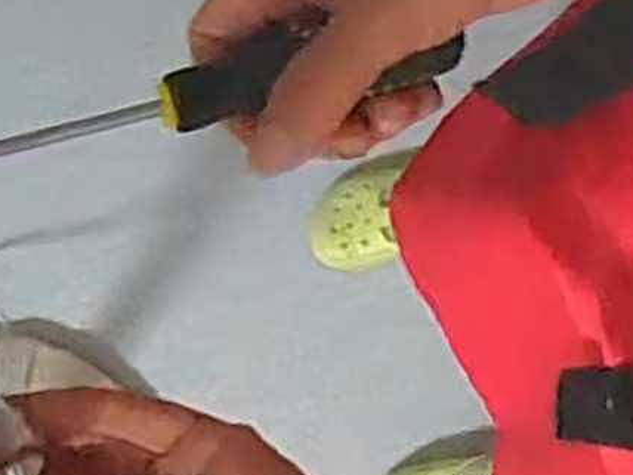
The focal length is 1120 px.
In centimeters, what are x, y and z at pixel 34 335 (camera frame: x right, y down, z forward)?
(-30.1, 10.4, 118.2)

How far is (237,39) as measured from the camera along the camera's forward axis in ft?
1.097

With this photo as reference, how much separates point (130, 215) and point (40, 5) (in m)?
0.284

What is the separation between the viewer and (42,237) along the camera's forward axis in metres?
1.250

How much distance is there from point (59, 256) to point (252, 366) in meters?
0.249

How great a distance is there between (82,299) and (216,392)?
18.3 centimetres

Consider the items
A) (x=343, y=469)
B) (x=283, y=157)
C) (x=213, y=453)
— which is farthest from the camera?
(x=343, y=469)

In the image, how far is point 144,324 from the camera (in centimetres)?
125.4

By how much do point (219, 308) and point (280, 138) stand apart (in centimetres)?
96.8

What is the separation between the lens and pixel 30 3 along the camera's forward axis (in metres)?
1.332

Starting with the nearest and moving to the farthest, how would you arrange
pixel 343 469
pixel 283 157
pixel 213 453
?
pixel 283 157, pixel 213 453, pixel 343 469

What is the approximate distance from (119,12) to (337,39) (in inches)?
41.92

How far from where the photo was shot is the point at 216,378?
1.252 metres

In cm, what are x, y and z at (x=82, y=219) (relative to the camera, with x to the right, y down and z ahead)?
(-26.9, -2.0, 127.1)

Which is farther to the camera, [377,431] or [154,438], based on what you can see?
[377,431]

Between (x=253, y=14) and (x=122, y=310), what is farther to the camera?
(x=122, y=310)

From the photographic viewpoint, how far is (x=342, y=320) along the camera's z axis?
4.200 feet

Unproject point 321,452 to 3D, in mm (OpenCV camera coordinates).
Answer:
(6, 236, 1228)

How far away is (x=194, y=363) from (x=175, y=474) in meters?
0.910

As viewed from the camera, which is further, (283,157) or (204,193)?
(204,193)

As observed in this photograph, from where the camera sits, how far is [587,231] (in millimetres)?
435

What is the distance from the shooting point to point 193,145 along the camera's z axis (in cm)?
129.0

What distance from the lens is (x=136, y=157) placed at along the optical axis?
4.219ft
